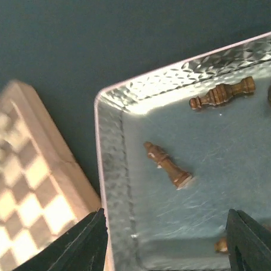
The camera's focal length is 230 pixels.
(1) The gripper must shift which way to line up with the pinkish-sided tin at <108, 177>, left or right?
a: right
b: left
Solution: b
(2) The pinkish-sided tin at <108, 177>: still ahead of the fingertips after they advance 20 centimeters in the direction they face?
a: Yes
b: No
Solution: b
